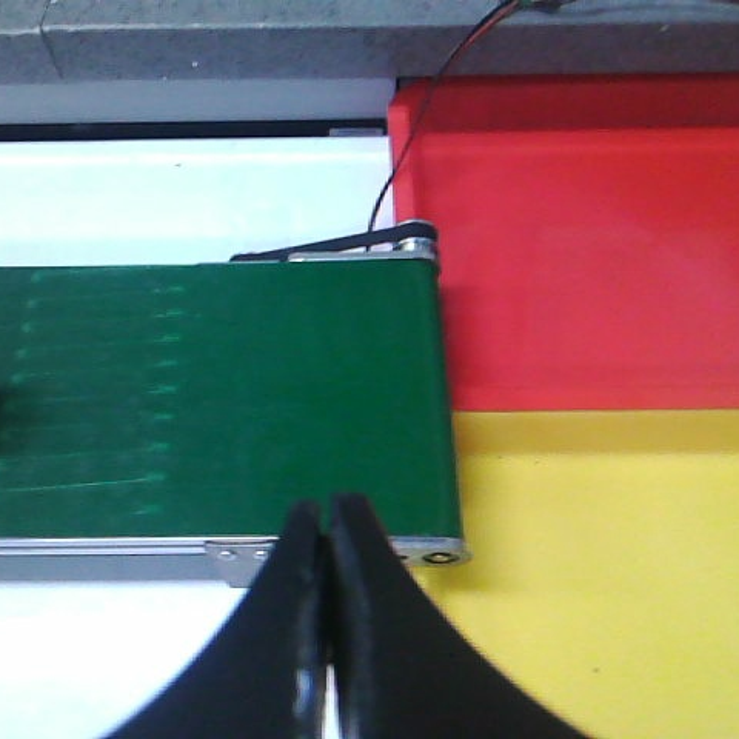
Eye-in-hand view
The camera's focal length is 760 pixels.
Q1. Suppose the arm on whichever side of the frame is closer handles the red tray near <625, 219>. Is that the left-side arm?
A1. no

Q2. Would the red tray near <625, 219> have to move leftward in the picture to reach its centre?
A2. yes

